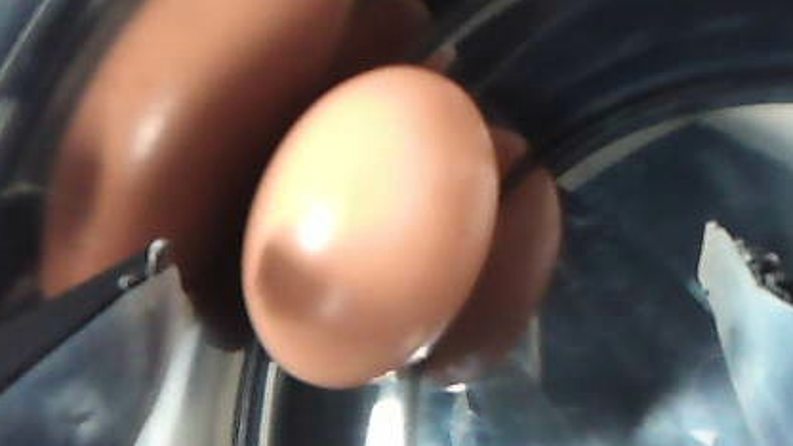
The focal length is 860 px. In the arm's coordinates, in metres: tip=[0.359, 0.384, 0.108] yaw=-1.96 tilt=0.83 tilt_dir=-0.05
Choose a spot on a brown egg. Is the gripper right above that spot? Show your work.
Brown egg: pixel (368, 235)
Spot straight below the gripper: (570, 364)
Error right in the picture ≈ -0.014 m
Error up in the picture ≈ 0.010 m
Picture right, in the arm's axes = (cos(yaw), sin(yaw)) = (cos(-1.96), sin(-1.96)) = (-0.379, -0.925)
Picture up, in the arm's axes = (-sin(yaw), cos(yaw)) = (0.925, -0.379)
Move = error right * picture right + error up * picture up = -0.014 * (-0.379, -0.925) + 0.010 * (0.925, -0.379) = (0.015, 0.009) m
New position = tip + move = (0.359, 0.384) + (0.015, 0.009) = (0.374, 0.393) m
Length of the move = sqrt(0.015^2 + 0.009^2) = 0.017 m
Lined up (within 0.02 m)? 0.017 < 0.02, so yes
